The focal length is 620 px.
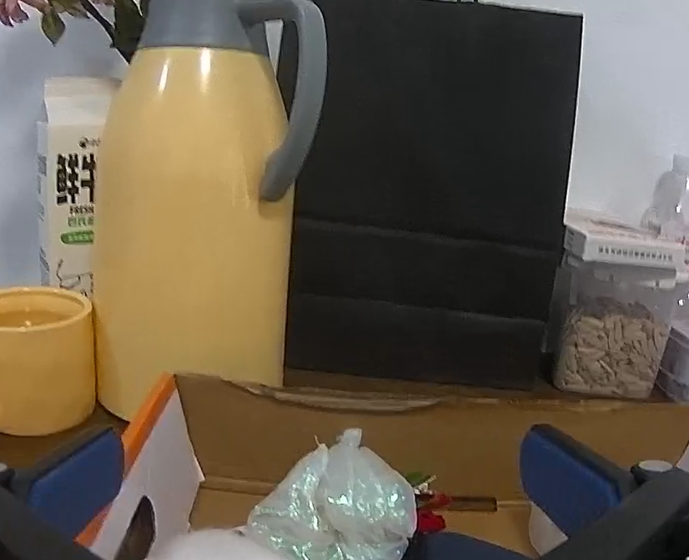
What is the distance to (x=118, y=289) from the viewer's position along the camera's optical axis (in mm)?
387

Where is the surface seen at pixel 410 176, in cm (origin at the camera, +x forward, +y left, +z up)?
(50.9, -5.5, 8.5)

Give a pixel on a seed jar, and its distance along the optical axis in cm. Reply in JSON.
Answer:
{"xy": [611, 337], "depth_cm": 50.9}

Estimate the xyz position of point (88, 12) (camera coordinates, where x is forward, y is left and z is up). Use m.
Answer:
(0.457, 0.214, 0.225)

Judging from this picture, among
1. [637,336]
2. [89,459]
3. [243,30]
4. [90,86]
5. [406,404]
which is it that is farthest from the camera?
[637,336]

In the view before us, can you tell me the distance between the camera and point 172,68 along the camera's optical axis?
0.364 metres

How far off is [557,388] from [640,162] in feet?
0.858

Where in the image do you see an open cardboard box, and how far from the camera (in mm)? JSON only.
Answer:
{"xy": [436, 404], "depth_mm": 332}

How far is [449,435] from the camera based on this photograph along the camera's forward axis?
0.337 metres

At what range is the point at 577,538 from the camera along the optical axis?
0.248 ft

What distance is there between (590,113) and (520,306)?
231 millimetres

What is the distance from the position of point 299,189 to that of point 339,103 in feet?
0.261

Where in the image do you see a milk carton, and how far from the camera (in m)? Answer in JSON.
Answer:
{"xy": [69, 187], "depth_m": 0.449}

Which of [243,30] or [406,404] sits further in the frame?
[243,30]

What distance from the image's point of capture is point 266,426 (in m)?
0.333

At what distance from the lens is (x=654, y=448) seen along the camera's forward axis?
0.345 m

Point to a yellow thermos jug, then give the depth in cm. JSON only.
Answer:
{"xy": [194, 220], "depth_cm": 37.2}

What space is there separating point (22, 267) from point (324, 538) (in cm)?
58.1

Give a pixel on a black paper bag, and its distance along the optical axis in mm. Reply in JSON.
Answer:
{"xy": [428, 195], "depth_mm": 511}

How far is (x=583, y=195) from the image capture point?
0.614m

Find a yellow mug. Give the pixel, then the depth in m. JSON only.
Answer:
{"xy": [19, 362], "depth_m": 0.351}

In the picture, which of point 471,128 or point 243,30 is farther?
point 471,128

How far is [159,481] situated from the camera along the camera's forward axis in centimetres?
27.1
